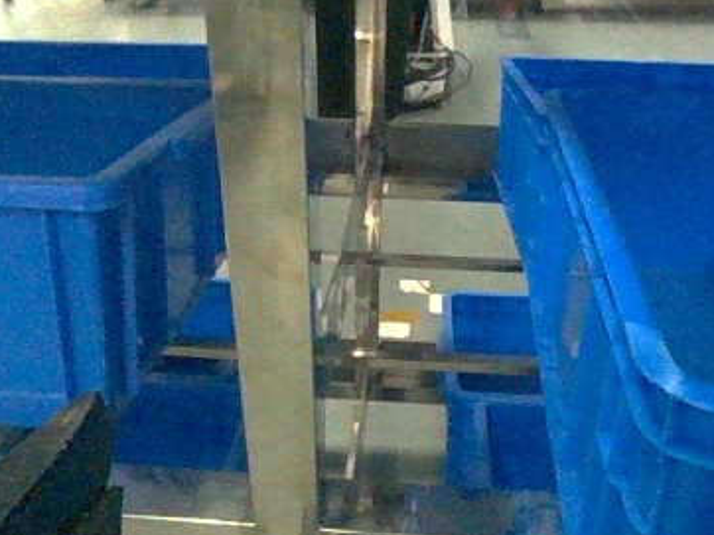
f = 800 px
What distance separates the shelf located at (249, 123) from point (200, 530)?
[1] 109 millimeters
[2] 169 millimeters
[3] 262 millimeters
3
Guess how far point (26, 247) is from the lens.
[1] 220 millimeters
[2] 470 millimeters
2
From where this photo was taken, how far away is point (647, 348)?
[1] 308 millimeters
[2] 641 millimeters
1
